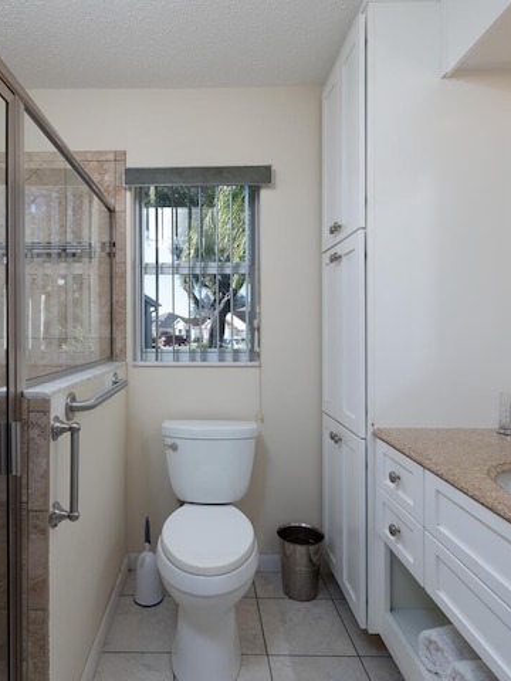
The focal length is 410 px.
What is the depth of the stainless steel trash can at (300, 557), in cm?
186.1
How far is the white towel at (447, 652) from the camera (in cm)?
106.9
